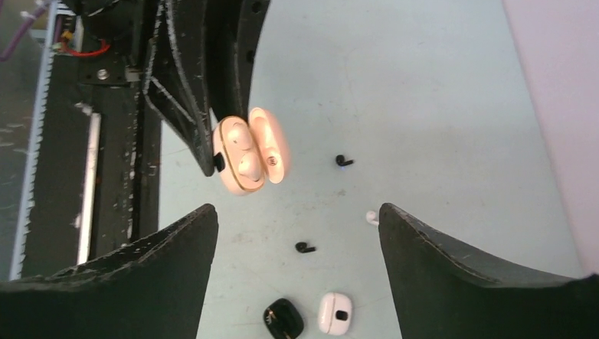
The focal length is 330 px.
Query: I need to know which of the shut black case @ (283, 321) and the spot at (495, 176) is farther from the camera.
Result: the spot at (495, 176)
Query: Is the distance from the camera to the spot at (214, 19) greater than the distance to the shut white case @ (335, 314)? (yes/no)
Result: no
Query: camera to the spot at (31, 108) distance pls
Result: approximately 44.3 cm
